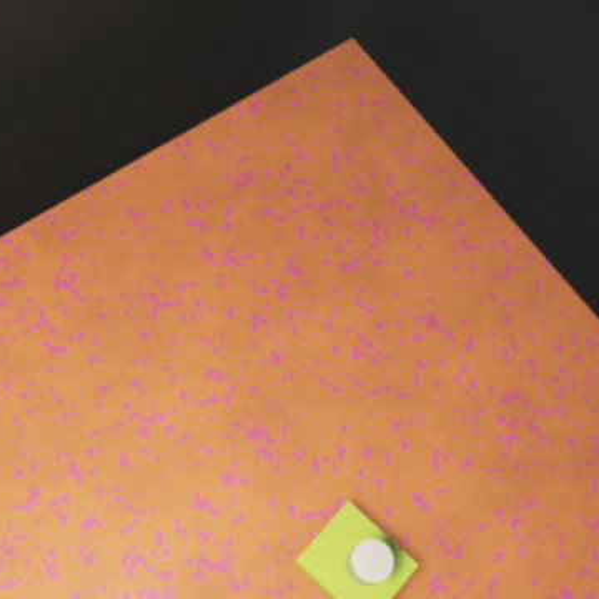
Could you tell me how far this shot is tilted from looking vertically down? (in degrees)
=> Approximately 23°.
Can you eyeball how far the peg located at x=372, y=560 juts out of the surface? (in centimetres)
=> Approximately 3.0 cm.
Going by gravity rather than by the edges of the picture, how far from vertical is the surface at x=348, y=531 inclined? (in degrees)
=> Approximately 90°.
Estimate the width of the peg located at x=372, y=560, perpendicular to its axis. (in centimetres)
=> Approximately 3.0 cm.
